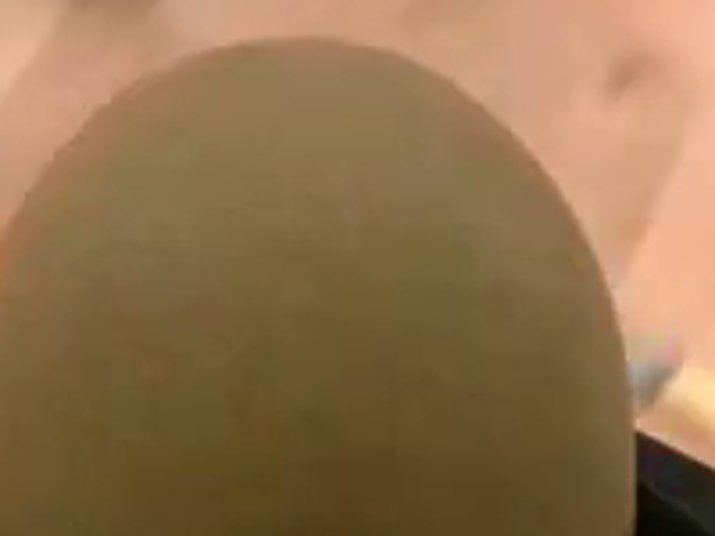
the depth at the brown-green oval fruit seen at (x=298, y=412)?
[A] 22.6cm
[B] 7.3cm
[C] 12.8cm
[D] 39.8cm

B

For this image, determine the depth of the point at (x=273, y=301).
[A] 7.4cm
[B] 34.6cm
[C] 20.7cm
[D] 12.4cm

A

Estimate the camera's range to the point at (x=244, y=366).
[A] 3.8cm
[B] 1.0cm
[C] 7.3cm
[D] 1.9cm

C

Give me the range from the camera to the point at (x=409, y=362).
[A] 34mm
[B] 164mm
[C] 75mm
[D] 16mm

C

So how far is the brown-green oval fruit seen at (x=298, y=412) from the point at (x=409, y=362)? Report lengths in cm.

0.8cm

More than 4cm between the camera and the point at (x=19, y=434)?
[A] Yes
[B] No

A

